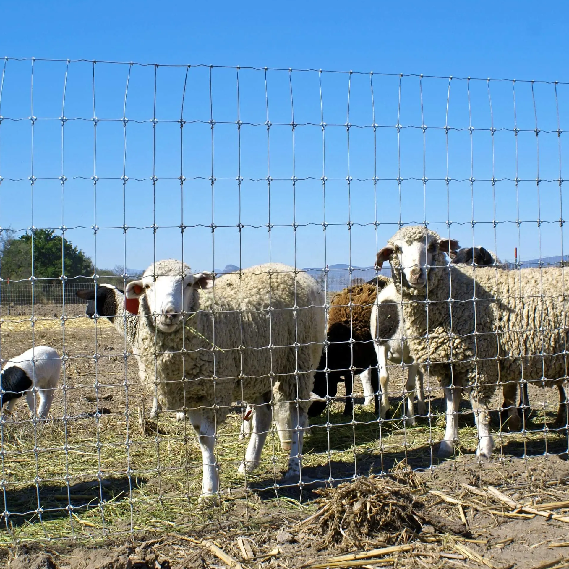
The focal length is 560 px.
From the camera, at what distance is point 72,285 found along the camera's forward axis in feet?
93.3

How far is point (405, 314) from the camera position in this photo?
226 inches

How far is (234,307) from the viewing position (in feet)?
17.0

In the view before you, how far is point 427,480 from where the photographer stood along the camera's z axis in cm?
466

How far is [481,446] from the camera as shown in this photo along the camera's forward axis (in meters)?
5.32

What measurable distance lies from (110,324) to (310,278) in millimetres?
14798

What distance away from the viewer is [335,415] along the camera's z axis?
7.84 meters

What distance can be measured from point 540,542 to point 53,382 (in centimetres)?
663

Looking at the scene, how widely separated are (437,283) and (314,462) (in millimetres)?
2152

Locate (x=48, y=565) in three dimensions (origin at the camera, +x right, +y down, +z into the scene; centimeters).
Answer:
(-135, 161, 322)

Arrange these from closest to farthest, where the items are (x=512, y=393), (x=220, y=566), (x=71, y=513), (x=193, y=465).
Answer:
(x=220, y=566) → (x=71, y=513) → (x=193, y=465) → (x=512, y=393)

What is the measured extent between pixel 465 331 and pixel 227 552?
3.09 metres

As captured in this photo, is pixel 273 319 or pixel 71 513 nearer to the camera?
pixel 71 513

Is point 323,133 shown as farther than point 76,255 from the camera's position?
No

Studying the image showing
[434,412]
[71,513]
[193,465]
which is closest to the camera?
[71,513]

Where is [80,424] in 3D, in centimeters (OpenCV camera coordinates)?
(-254, 174, 699)

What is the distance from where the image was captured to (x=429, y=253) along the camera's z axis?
5465 millimetres

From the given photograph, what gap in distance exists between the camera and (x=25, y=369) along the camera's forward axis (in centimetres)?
734

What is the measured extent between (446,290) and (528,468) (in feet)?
5.77

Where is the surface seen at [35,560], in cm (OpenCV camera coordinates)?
(-144, 159, 325)

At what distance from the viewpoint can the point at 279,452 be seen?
592 cm

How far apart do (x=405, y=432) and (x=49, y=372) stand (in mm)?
5003

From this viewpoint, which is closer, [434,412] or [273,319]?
[273,319]
